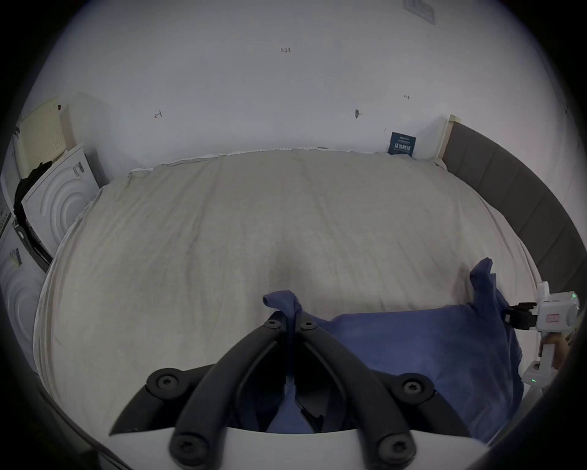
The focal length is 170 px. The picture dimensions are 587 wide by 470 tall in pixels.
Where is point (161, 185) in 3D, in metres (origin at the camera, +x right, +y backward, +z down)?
(-0.474, -0.490, -0.179)

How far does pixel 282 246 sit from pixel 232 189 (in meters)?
0.25

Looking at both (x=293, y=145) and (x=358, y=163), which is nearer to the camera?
(x=358, y=163)

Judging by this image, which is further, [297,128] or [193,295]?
[297,128]

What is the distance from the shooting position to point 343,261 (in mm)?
292

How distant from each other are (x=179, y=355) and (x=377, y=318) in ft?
0.92

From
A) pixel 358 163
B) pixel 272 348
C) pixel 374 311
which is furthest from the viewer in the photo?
pixel 358 163

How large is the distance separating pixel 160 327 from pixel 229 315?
0.12 meters

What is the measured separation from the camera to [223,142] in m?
0.72

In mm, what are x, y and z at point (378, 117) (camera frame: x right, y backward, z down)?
(425, -673, -594)

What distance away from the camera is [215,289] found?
0.817 feet

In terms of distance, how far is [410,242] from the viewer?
1.057ft

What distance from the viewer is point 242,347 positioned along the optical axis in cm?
6.7

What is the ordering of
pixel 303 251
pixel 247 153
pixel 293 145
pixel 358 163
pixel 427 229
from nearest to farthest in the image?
pixel 303 251 → pixel 427 229 → pixel 358 163 → pixel 247 153 → pixel 293 145

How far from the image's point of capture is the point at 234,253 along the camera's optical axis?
29.9 cm

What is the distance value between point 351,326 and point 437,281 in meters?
0.21

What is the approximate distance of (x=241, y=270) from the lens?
27.6 centimetres

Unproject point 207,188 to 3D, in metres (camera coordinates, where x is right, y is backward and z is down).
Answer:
(-0.253, -0.458, -0.138)

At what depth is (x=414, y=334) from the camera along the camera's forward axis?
17.9cm

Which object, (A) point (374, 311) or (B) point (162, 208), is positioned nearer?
(A) point (374, 311)

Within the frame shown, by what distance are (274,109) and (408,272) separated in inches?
31.14

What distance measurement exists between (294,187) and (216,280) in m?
0.31

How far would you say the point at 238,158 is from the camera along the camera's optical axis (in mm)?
631
